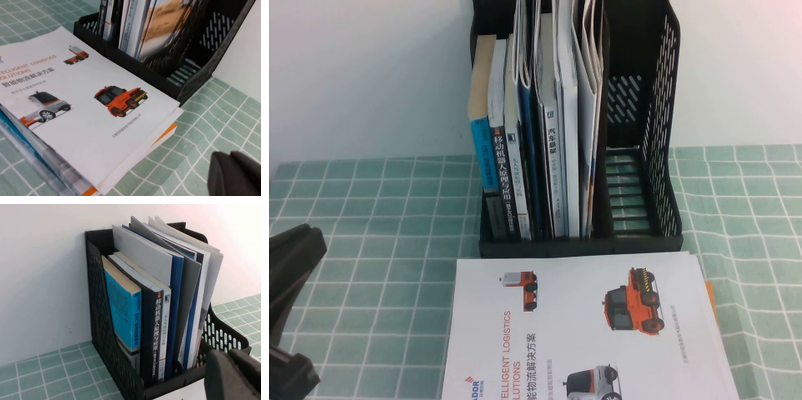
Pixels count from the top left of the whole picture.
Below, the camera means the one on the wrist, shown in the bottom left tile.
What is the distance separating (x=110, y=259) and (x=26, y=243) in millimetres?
163

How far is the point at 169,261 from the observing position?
1.174 ft

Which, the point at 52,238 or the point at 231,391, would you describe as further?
the point at 52,238

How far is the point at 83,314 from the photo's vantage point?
622mm

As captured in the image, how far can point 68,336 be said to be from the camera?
63.4 cm

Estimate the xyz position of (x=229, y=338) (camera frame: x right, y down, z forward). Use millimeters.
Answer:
(228, 79, 584)

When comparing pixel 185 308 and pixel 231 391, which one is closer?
pixel 231 391

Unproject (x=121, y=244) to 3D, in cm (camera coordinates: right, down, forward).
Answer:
(-1.9, -11.8, 49.1)

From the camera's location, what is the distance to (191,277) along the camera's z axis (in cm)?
35.7

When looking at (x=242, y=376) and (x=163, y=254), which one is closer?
(x=242, y=376)

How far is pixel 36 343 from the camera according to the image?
597 millimetres

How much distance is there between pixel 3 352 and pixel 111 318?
277 millimetres

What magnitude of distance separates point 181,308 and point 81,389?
288 millimetres

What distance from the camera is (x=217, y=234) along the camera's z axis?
0.70 metres

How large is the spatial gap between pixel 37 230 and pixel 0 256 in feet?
0.27

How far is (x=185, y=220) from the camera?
62.5 centimetres

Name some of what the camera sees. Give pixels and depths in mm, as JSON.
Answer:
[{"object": "blue-spined book", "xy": [122, 310], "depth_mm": 424}, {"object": "book holder", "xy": [105, 338], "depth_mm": 549}, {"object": "black-spined book", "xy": [157, 334], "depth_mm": 398}]

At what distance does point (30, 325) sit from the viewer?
569 mm
